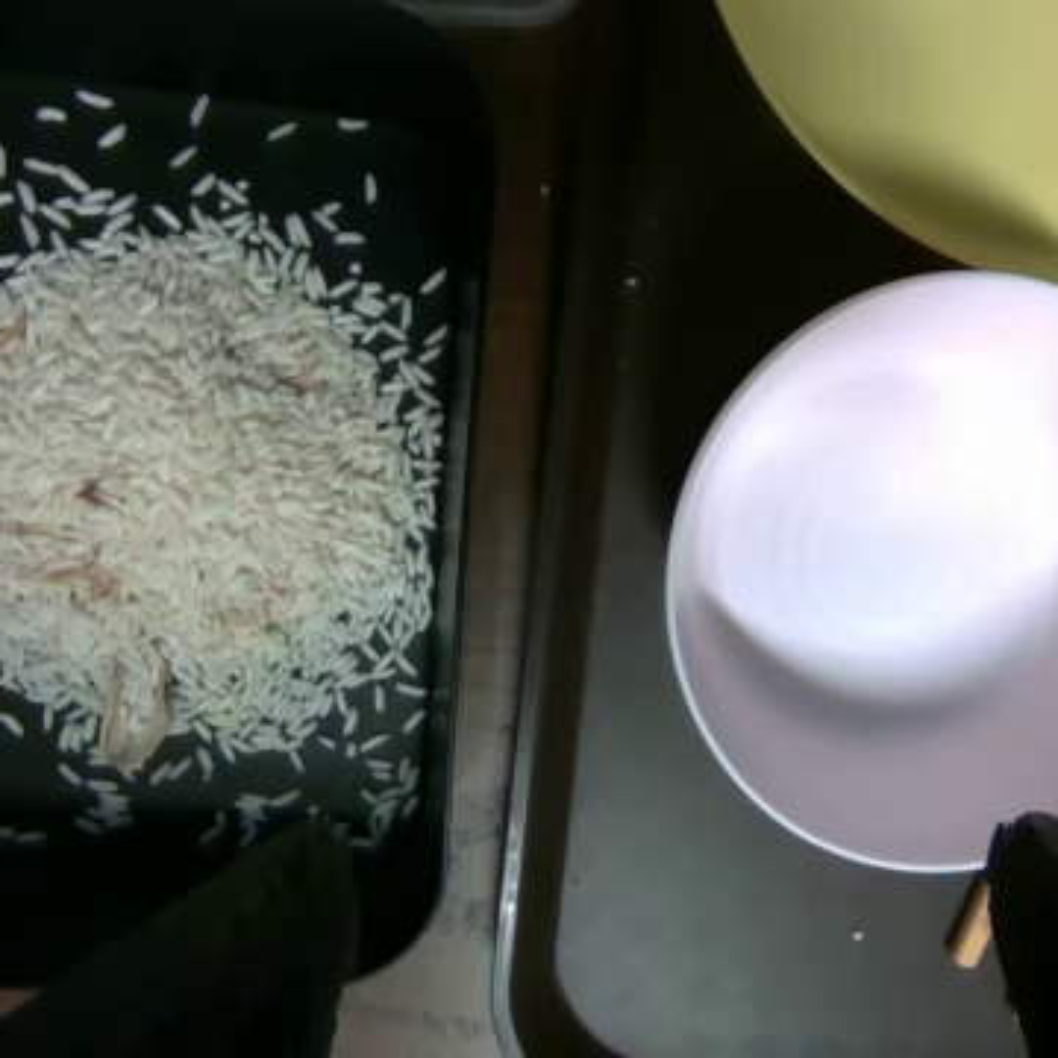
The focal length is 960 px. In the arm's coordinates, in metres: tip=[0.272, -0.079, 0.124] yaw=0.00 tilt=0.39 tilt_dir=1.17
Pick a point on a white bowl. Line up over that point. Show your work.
White bowl: pixel (956, 559)
Going straight down, the gripper lands at: (573, 617)
Gap right in the picture ≈ 0.093 m
Gap up in the picture ≈ 0.013 m
Picture right, in the arm's axes = (cos(yaw), sin(yaw)) = (cos(0.00), sin(0.00)) = (1.000, 0.000)
Picture up, in the arm's axes = (-sin(yaw), cos(yaw)) = (0.000, 1.000)
Move = gap right × picture right + gap up × picture up = 0.093 × (1.000, 0.000) + 0.013 × (0.000, 1.000) = (0.093, 0.013) m
Target = tip + move = (0.272, -0.079) + (0.093, 0.013) = (0.365, -0.066) m
Distance to move = √(0.093² + 0.013²) = 0.094 m
Already lined up (within 0.02 m)? 0.094 ≥ 0.02, so no
